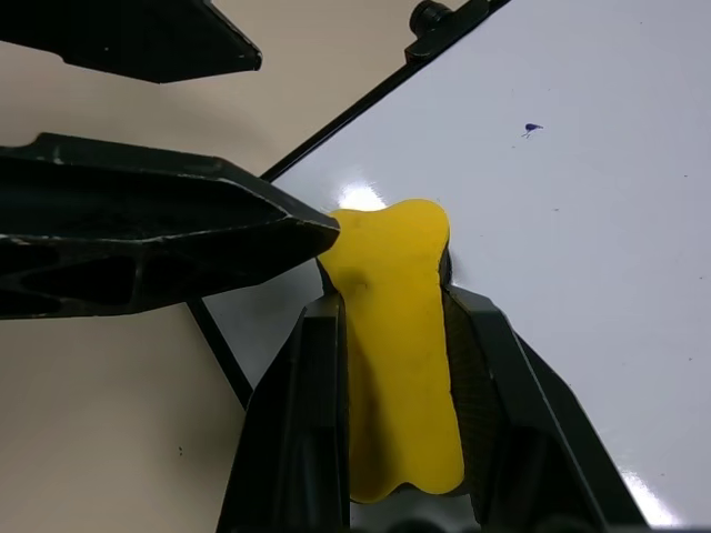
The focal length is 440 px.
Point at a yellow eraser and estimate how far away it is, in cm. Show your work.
Location: (381, 263)
Opposite edges: (380, 211), (413, 485)
Apparent span = sqrt((413 - 380)^2 + (485 - 211)^2) = 276 px
Actual span ≈ 6.1 cm
Distance = focal length * actual span / apparent span = 440 * 6.1 / 276 = 9.7 cm
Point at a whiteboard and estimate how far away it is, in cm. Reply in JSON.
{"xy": [581, 219], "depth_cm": 11.5}
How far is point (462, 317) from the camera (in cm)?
8.3
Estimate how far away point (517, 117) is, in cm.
12.9
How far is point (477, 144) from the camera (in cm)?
12.8
